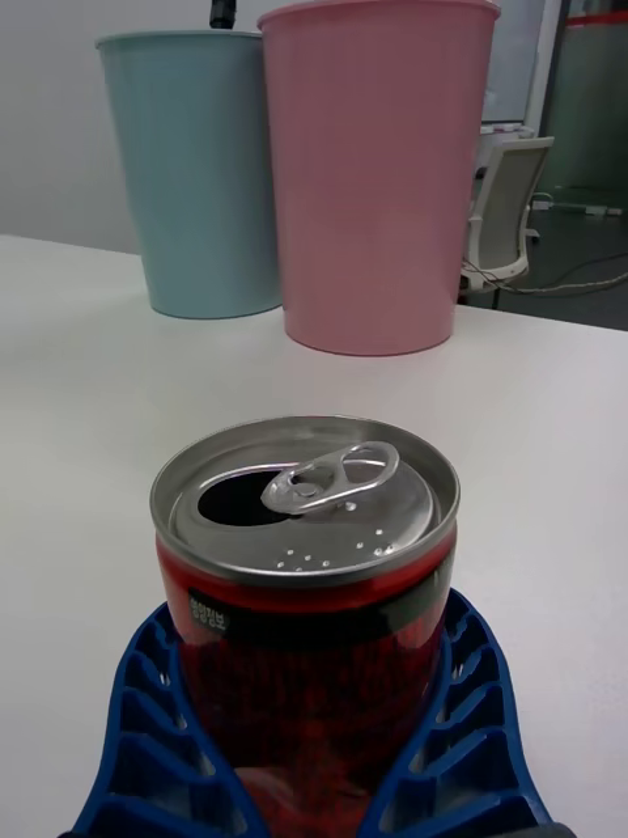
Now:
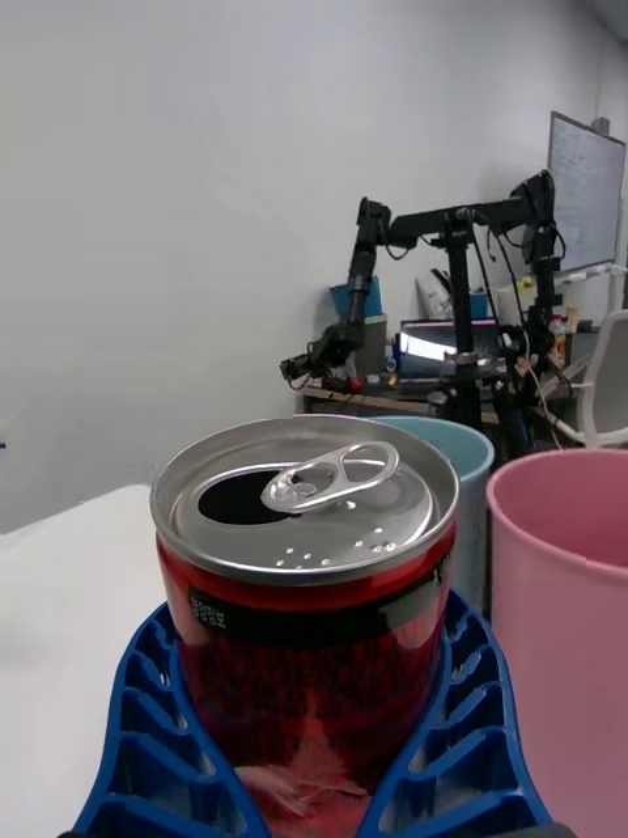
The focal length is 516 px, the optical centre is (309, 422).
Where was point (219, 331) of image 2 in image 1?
[97, 130]
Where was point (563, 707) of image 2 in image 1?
[310, 188]
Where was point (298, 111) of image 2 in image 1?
out of view
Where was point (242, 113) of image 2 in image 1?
out of view
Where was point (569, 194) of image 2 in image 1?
hidden
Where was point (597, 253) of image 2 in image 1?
[506, 109]
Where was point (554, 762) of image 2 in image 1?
[311, 256]
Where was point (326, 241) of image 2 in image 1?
hidden
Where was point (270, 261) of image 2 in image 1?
hidden
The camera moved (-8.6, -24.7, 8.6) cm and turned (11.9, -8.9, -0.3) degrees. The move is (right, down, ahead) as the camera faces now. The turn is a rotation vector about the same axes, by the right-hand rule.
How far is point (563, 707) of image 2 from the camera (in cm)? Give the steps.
Same point in image 1: (310, 188)
Lens distortion: small
Without the rotation = (310, 188) rotated by (-11.9, 8.9, 0.3) degrees = (389, 306)
Disparity in y = 306 - 707 = -401 px
Pixels from centre = 306 - 422 = -116 px
Depth = (focal length * move down - pixels from centre * move ahead) / disparity = (516 * (-24.7) - (-116) * 8.6) / (-401) = (-12745.2 - (-997.6)) / (-401) = -11747.6 / (-401) = 29.3 cm
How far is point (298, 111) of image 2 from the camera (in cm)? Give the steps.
Same point in image 1: out of view, so can't triangulate
Depth ~ 180.8 cm
